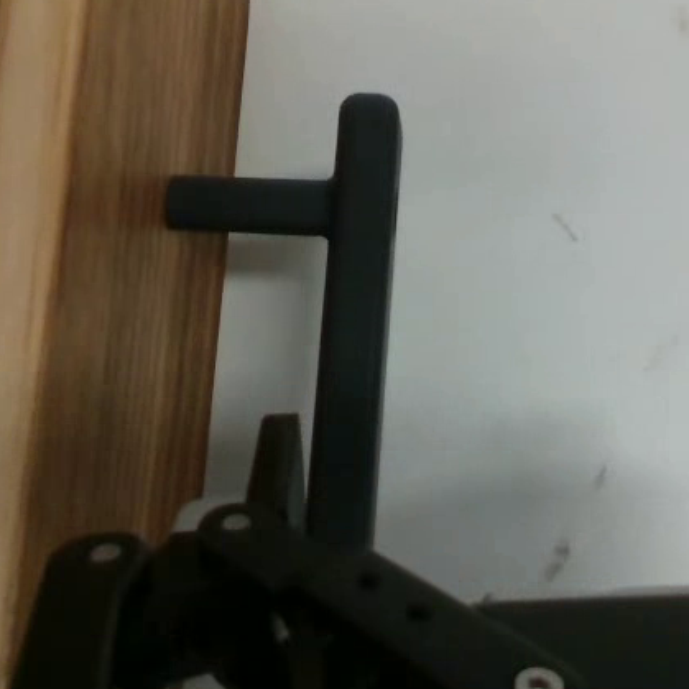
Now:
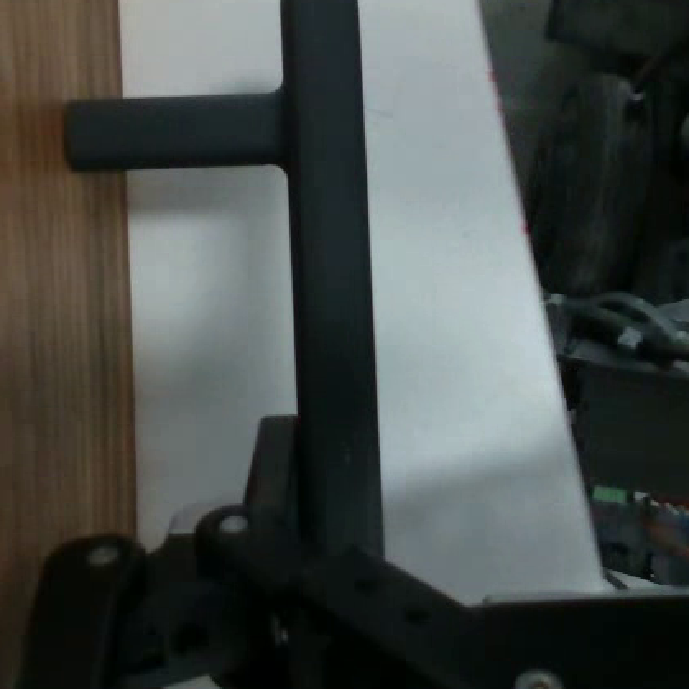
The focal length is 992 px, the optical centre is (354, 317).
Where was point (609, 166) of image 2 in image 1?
out of view
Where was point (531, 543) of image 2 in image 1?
out of view
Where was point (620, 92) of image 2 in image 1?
out of view
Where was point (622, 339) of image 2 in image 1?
out of view
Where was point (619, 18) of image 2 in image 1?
out of view
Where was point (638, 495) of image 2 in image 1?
out of view
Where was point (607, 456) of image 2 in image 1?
out of view
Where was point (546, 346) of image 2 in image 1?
out of view
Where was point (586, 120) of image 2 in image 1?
out of view
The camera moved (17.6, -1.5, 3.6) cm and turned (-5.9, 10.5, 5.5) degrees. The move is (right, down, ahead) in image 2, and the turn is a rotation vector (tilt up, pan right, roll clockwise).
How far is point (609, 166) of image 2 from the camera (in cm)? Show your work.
In image 1: out of view, so can't triangulate
Estimated depth ≈ 62.6 cm
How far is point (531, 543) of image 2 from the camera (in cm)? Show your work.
In image 1: out of view, so can't triangulate
Estimated depth ≈ 24.2 cm
